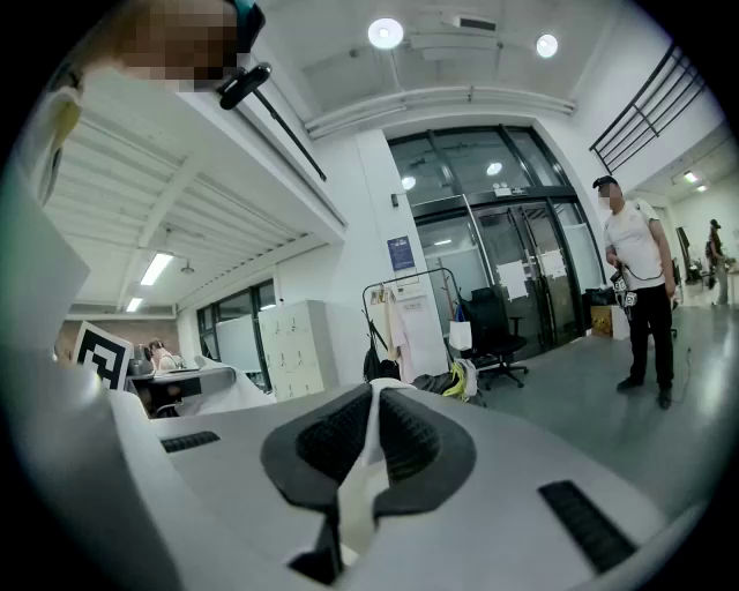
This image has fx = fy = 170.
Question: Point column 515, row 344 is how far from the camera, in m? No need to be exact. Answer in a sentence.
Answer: Relative to the camera, point column 515, row 344 sits at a depth of 1.7 m.

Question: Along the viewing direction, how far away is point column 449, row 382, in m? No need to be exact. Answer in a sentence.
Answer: Point column 449, row 382 appears at a camera distance of 1.7 m.

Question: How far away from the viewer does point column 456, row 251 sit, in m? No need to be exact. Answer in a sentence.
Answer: From the lens, point column 456, row 251 is about 2.5 m away.

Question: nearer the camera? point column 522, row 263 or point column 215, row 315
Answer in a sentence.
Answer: In the depth comparison of point column 522, row 263 and point column 215, row 315, the closer one is point column 522, row 263.

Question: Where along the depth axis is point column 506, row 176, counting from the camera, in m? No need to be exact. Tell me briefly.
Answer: The scene depth at point column 506, row 176 is 2.4 m.

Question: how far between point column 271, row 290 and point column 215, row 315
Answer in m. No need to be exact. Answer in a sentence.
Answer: Point column 215, row 315 lies at a distance from point column 271, row 290 of about 2.2 m.

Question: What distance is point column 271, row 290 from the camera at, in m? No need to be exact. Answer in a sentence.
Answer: The distance between the lens and point column 271, row 290 is 3.1 m.

